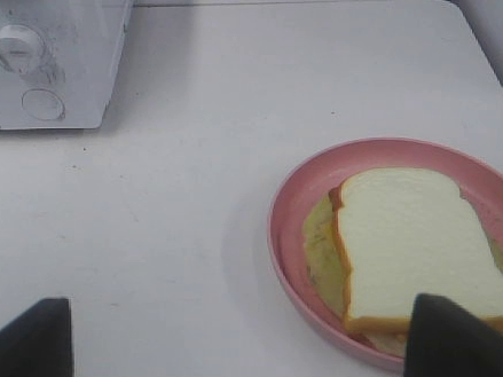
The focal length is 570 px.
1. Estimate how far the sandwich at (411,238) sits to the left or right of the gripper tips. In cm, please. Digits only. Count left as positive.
-12.5
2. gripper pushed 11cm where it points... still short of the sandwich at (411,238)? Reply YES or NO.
YES
